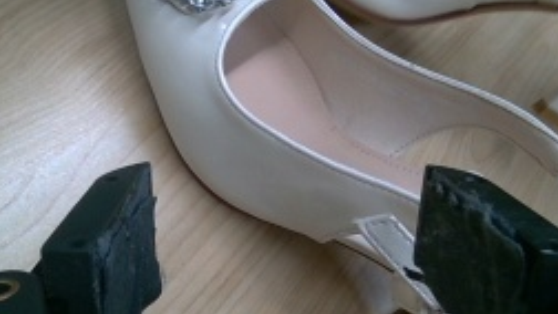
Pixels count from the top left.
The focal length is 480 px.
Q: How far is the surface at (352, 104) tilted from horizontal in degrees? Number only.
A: 89
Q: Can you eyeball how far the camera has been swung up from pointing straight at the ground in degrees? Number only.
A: 39
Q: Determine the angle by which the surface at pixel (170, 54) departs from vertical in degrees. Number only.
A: 21
